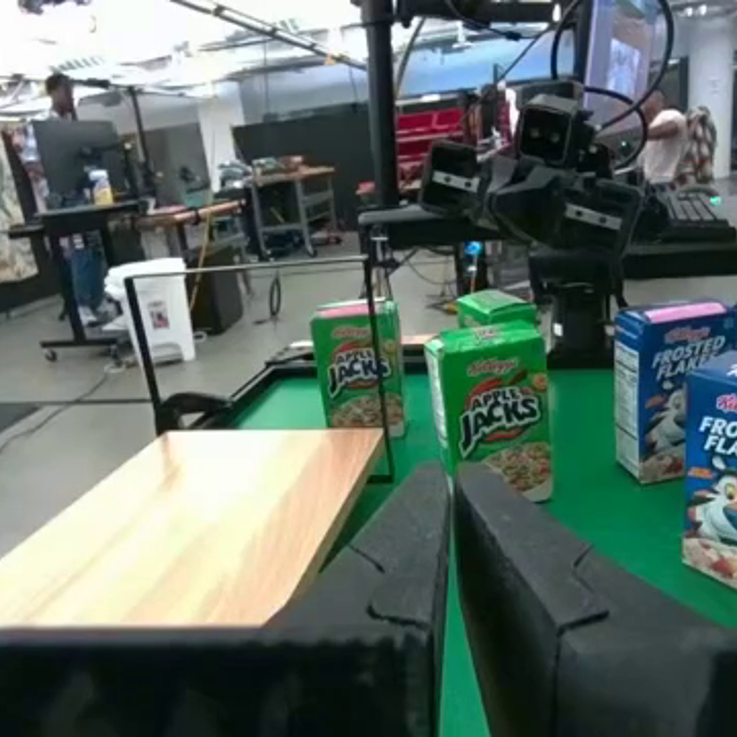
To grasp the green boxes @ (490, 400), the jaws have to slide right.
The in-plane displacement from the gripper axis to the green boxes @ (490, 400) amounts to 56 mm right and 110 mm down.
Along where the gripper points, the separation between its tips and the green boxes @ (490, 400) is 310 mm.
